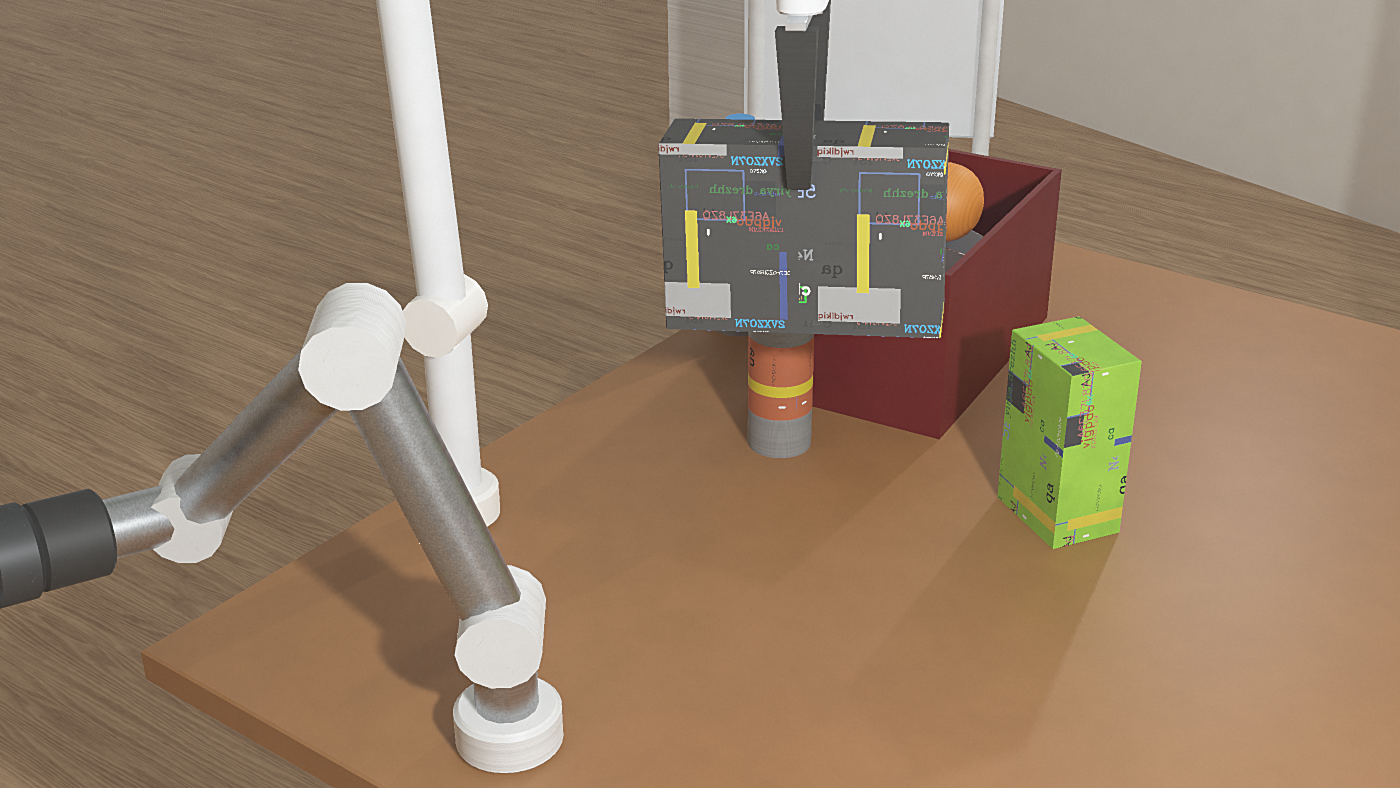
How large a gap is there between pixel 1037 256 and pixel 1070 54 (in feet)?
9.61

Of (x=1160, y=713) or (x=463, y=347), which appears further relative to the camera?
(x=463, y=347)

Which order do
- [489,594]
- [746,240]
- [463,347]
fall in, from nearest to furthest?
[489,594]
[746,240]
[463,347]

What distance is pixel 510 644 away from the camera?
118.1 cm

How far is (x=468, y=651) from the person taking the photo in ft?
3.88

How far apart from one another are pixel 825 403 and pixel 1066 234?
2.40m

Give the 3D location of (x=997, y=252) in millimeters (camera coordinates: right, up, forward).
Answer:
(285, 136, 1665)

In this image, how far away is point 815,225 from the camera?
1.25 m

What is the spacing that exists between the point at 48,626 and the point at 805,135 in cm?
187.9

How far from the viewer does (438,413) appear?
146.0 centimetres

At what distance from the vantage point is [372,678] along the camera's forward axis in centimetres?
132.7

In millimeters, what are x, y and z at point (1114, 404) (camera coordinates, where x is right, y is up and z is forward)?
(341, -9, 1429)

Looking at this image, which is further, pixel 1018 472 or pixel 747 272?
pixel 1018 472

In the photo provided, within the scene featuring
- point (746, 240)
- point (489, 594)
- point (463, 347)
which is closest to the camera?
point (489, 594)

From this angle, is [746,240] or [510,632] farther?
[746,240]

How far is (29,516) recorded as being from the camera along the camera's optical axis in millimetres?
1242

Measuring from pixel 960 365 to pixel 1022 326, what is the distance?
0.589ft

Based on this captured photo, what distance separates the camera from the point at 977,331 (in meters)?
1.67

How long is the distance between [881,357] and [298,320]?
7.205ft

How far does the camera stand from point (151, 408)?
3.26 metres

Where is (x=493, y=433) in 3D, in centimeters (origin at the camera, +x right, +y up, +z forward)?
(-37.7, -7.2, 316.9)

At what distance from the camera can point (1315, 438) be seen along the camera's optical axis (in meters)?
1.64

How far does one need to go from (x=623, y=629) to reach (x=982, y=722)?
29.3 centimetres
